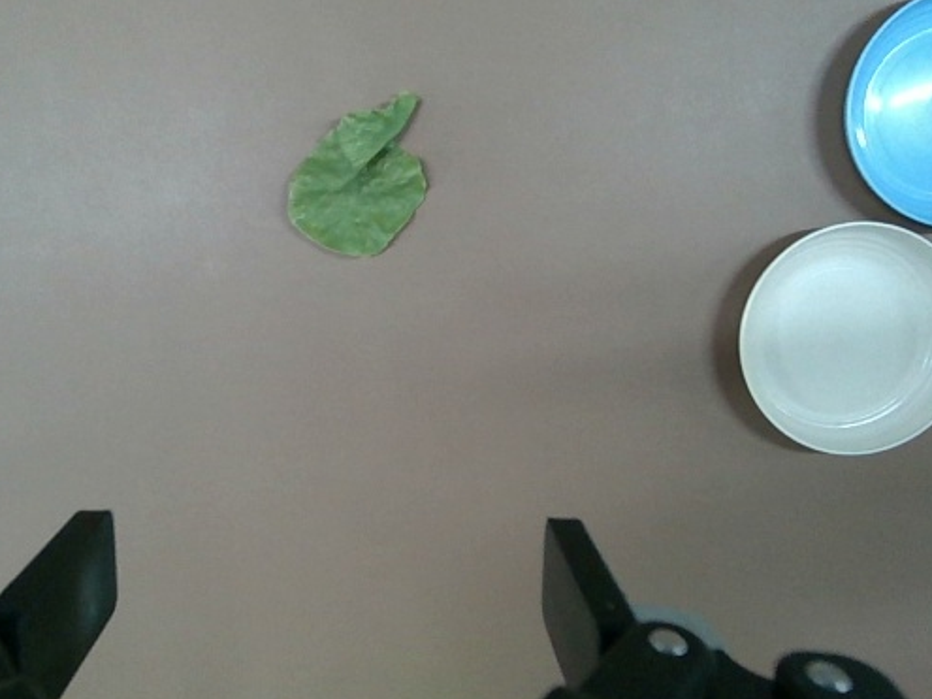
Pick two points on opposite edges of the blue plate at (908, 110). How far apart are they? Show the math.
Real span ~ 17.2 cm
Edges: (909, 2), (909, 217)
Span in the image = 217 - 2 = 215 px
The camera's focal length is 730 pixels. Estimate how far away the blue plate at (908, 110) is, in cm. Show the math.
Distance = focal length * real span / span in the image = 730 * 17.2 / 215 = 58.4 cm
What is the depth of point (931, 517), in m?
0.645
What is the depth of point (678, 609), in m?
0.654
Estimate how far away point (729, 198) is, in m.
0.623
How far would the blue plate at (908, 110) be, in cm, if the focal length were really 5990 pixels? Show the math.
Distance = focal length * real span / span in the image = 5990 * 17.2 / 215 = 479.2 cm
